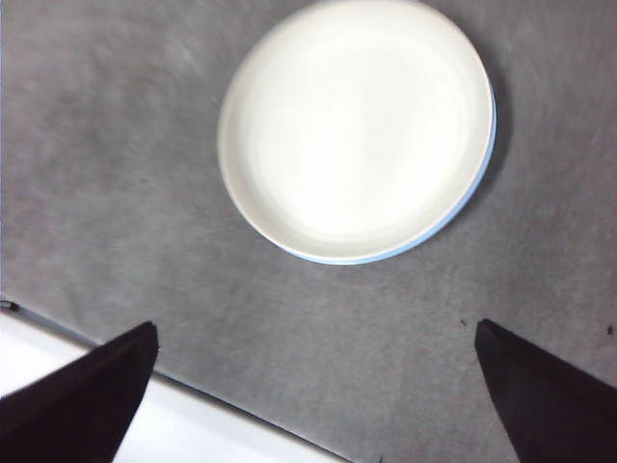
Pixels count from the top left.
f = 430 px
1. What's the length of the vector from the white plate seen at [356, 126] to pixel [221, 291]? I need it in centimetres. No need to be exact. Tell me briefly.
Somewhere around 17 centimeters.
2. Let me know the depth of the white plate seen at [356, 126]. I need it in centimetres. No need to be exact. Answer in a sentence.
I'd estimate 34 centimeters.
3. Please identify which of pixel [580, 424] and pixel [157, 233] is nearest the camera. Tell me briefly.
Looks like pixel [580, 424].
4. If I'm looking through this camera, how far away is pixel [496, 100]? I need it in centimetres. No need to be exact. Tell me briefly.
31 centimeters, roughly.
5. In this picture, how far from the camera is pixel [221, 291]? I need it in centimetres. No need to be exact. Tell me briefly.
Looks like 36 centimeters.
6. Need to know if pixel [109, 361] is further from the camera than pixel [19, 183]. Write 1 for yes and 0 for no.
0
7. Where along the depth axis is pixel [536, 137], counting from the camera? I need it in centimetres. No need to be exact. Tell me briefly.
About 29 centimeters from the camera.
